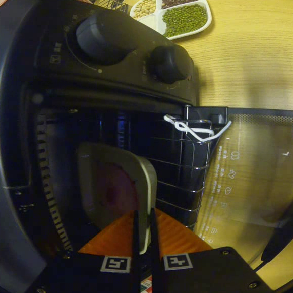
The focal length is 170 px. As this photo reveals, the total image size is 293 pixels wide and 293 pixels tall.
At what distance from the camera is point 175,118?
135mm

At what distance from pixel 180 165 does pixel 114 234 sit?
88mm

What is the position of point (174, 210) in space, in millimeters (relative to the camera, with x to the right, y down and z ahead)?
(30, 76, 155)

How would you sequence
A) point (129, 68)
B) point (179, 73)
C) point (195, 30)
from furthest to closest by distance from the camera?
point (195, 30), point (179, 73), point (129, 68)

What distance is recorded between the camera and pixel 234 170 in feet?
0.477

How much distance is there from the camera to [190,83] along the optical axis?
153 millimetres

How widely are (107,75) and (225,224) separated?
0.207 m

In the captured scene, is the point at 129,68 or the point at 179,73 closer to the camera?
the point at 129,68

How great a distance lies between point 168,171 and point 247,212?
109 mm

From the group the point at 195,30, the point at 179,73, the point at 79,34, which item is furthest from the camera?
the point at 195,30

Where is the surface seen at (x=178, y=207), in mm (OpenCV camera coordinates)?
(33, 70, 151)

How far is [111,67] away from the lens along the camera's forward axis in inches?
3.01

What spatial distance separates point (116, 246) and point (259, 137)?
15.2 centimetres

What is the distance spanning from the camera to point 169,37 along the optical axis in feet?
0.575

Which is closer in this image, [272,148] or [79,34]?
[79,34]

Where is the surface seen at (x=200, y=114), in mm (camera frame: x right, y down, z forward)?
(51, -33, 142)

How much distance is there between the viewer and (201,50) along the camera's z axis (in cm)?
16.6

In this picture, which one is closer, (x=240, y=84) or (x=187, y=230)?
(x=187, y=230)

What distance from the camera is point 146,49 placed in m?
0.096

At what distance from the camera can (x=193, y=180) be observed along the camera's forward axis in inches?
5.44

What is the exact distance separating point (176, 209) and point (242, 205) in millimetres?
76

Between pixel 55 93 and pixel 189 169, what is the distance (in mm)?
124

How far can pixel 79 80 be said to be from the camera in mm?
65
